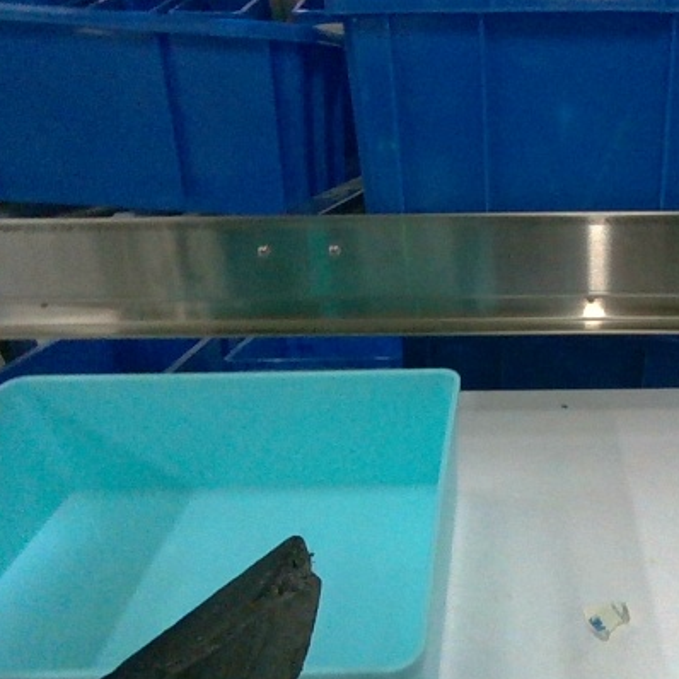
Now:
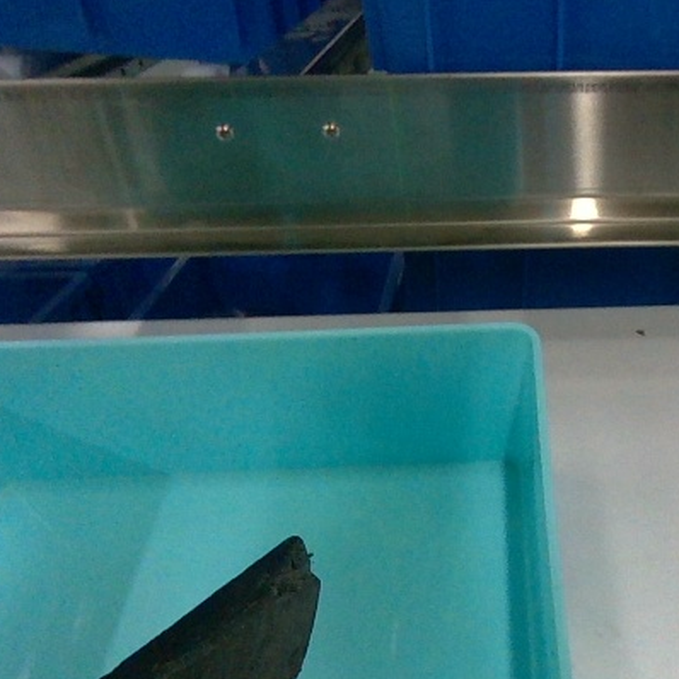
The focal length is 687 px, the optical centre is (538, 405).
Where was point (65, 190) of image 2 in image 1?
[150, 289]
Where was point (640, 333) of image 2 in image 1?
[564, 407]
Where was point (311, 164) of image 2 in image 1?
[319, 273]
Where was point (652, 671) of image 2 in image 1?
[531, 620]
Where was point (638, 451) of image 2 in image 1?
[548, 482]
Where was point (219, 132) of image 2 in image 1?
[259, 251]
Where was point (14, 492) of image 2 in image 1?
[78, 498]
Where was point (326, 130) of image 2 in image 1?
[331, 250]
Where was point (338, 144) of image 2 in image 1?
[339, 259]
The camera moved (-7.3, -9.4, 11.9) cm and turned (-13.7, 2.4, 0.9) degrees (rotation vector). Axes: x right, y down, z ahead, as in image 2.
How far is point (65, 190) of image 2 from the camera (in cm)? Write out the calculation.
Same point in image 1: (150, 289)
Lens distortion: small
With the camera's turn undone = (150, 289) rotated by (13.7, -2.4, -0.9) degrees = (77, 111)
Parallax in y = 111 - 190 = -79 px
Pixels from centre = 111 - 405 = -294 px
Depth = (focal length × move down - pixels from centre × move ahead) / parallax = (687 × (-9.4) - (-294) × 11.9) / (-79) = (-6457.8 - (-3498.6)) / (-79) = -2959.2 / (-79) = 37.5 cm
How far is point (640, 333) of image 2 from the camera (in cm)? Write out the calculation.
Same point in image 1: (564, 407)
Lens distortion: small
With the camera's turn undone = (564, 407) rotated by (13.7, -2.4, -0.9) degrees = (534, 239)
Parallax in x = 534 - 640 = -106 px
Pixels from centre = 534 - 538 = -4 px
Depth = (focal length × move right - pixels from centre × move ahead) / parallax = (687 × (-7.3) - (-4) × 11.9) / (-106) = (-5015.1 - (-47.6)) / (-106) = -4967.5 / (-106) = 46.9 cm
